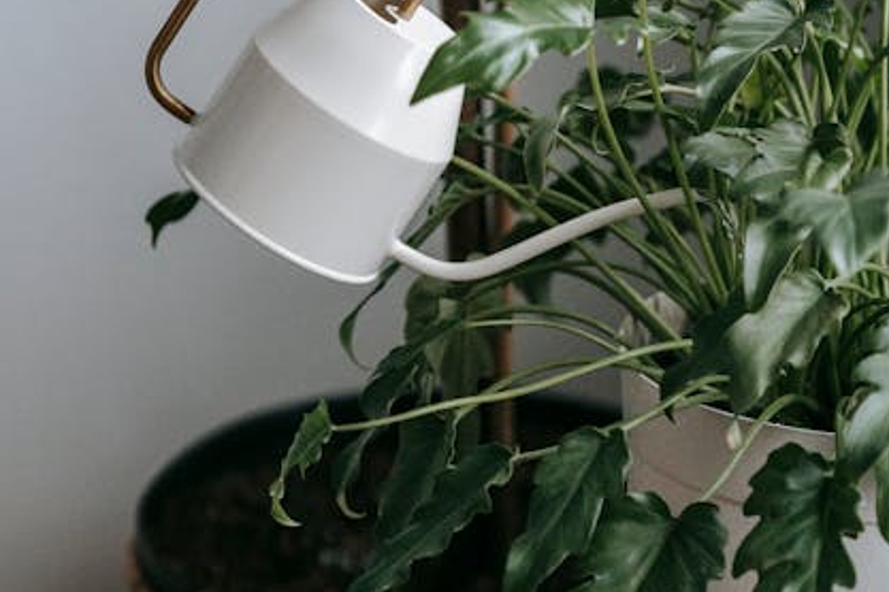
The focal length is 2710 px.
(1) How far back from the lens is the point at column 118, row 222, in m? Reply in plain English.
Solution: 2.34 m from the camera.
(2) What distance separates the point at column 120, row 111 from the camera, in m? Reply in plain English.
Solution: Maybe 2.31 m.
(3) What's the length of the vector from the point at column 265, row 169 to the white watering can at column 337, row 130, in m? Reply in plain English.
Solution: It comes to 0.05 m.
(4) camera to the white watering can at column 337, row 130 distance pls
Give it in m. Reply in plain English.
Solution: It's about 1.45 m away.
